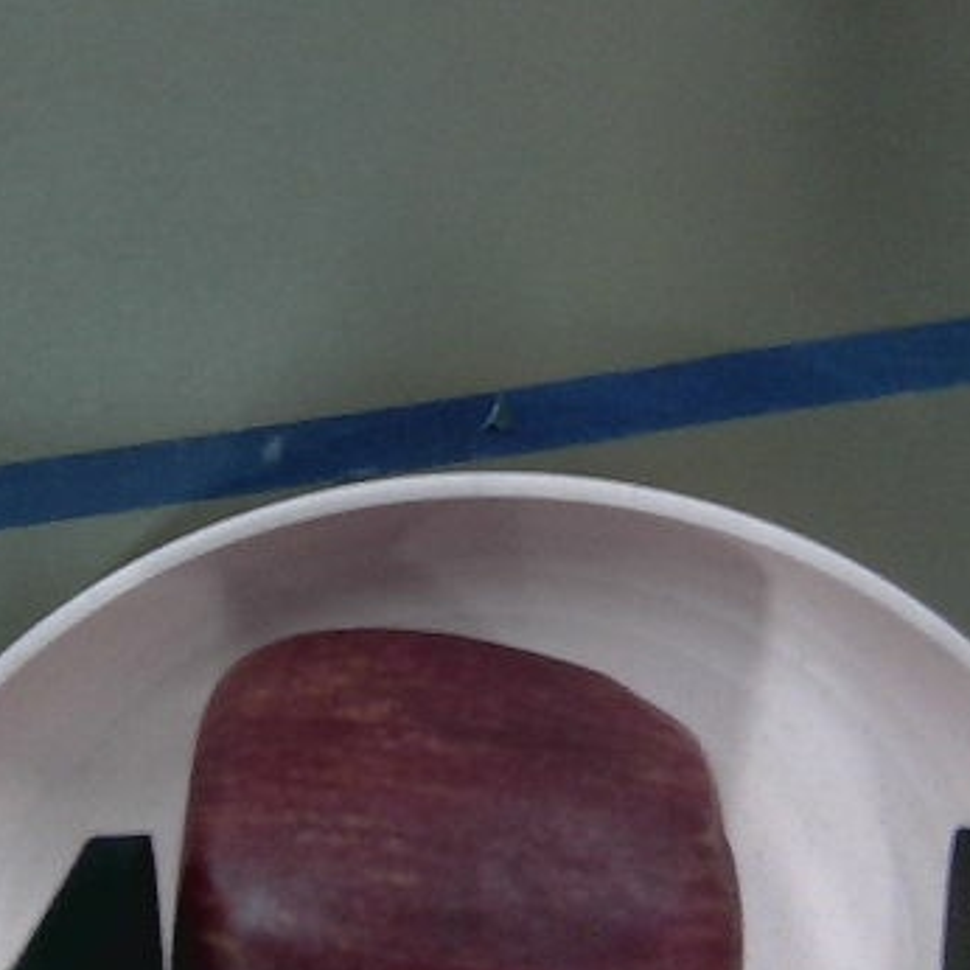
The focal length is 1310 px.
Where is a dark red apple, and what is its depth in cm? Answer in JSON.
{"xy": [461, 932], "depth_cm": 13.5}
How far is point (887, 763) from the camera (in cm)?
19.7
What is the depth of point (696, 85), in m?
0.18
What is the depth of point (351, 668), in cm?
15.6
